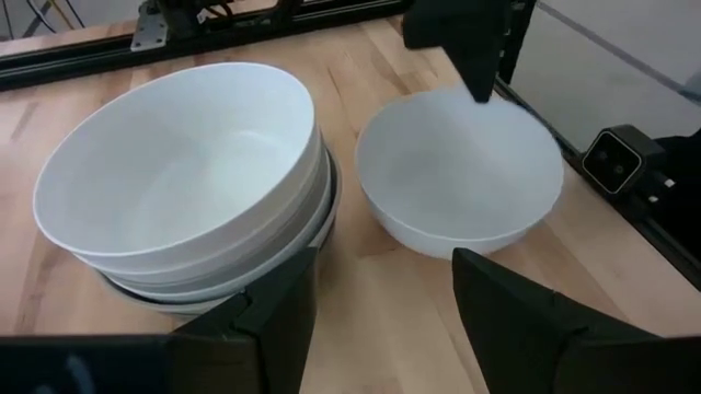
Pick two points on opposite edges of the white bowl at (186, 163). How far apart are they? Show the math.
True span: about 15.3 cm
Edge pixels: (41, 229), (312, 111)
Span in the image = sqrt((312 - 41)^2 + (229 - 111)^2) = 296 px
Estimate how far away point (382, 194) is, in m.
0.299
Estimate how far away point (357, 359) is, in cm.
25.1
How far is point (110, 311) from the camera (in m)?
0.283
